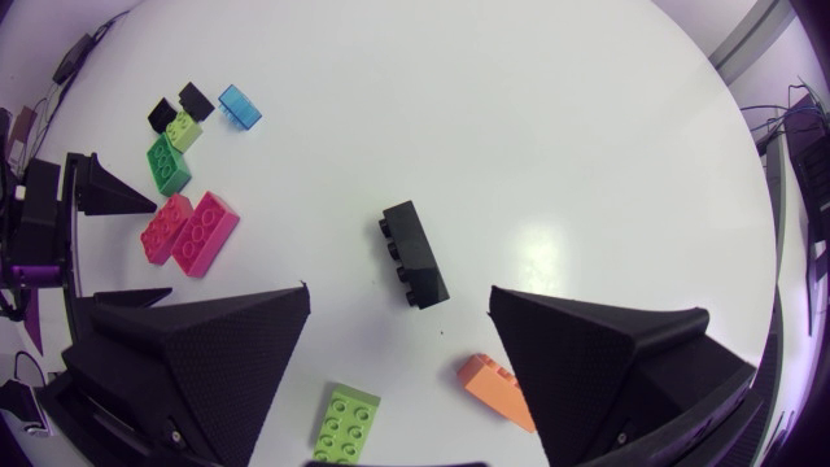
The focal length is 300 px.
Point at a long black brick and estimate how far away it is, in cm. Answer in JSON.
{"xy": [415, 253], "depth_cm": 17.1}
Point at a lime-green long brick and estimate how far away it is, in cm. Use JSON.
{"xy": [346, 422], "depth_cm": 15.8}
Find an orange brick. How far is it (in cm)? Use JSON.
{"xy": [494, 388], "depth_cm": 14.9}
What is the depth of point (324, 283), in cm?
19.9
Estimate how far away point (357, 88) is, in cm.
23.6
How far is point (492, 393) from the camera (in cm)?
14.9
